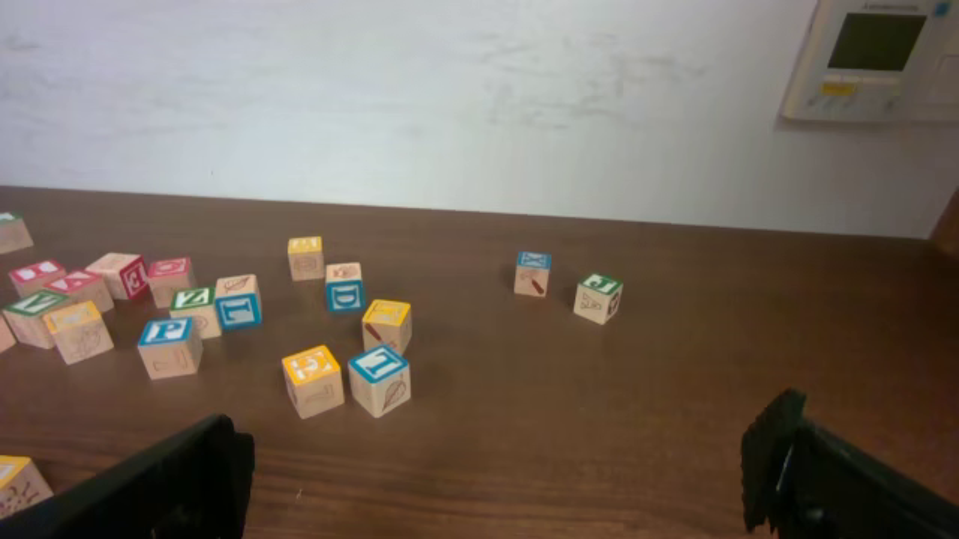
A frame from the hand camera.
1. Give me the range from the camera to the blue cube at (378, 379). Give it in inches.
12.3 inches
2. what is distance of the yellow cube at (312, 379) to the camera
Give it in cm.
31.1 centimeters
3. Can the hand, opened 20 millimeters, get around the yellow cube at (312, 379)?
no
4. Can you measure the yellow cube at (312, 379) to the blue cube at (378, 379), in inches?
1.7 inches
